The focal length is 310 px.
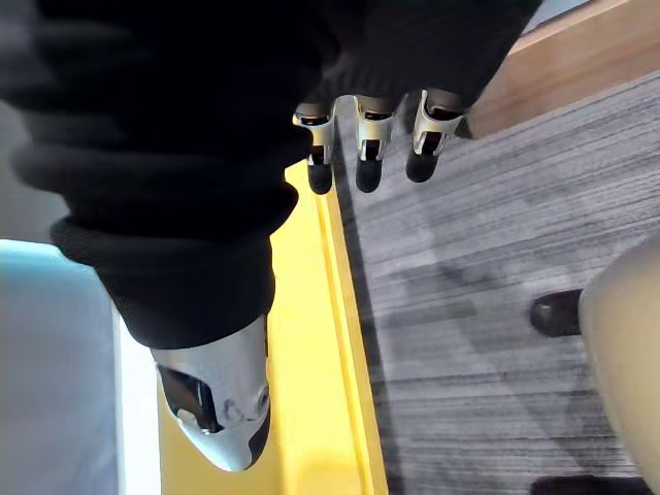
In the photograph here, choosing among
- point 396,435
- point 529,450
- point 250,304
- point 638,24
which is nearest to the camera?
point 250,304

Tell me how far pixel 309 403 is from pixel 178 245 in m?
0.478

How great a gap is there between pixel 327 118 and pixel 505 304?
55.0 centimetres

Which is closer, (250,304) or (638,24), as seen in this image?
(250,304)

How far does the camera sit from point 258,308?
67 mm

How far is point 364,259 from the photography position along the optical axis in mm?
694

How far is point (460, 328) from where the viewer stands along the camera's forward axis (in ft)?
1.907

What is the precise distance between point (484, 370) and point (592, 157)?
40.2 centimetres

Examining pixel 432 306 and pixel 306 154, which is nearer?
pixel 306 154

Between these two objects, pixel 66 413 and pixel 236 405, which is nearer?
pixel 236 405

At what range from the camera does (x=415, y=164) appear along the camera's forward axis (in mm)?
171

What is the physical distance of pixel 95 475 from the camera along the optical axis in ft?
2.691

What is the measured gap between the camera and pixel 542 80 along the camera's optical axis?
0.489 meters

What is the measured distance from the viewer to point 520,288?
21.40 inches

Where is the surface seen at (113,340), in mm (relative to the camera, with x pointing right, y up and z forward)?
(-628, -248, 943)

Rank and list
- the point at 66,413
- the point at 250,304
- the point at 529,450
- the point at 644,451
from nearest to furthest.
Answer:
the point at 250,304, the point at 644,451, the point at 529,450, the point at 66,413

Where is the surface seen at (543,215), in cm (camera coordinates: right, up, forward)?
(38.1, 7.5, 54.0)

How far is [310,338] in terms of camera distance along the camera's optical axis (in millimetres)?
488

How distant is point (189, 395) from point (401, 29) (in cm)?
8.6

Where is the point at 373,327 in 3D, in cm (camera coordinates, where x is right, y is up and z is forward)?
(10.9, -14.6, 66.4)

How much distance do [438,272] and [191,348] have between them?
0.608m

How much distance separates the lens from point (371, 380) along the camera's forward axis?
2.140 ft

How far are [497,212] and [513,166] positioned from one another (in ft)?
0.290
